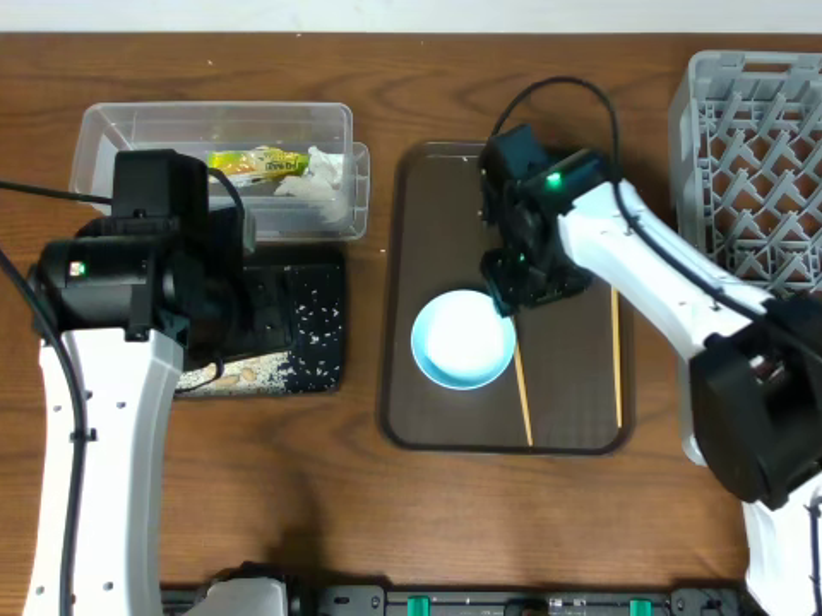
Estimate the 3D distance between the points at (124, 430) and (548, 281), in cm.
45.2
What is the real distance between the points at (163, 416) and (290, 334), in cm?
18.4
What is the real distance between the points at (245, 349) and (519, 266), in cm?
28.9
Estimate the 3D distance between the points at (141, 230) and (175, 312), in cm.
7.3
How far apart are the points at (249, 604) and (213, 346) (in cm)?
21.3
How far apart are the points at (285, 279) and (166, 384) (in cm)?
20.3
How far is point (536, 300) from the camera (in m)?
0.799
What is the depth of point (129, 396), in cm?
42.0
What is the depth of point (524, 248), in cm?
75.2
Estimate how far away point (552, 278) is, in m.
0.766
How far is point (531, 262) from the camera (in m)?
0.757
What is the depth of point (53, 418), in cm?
41.6
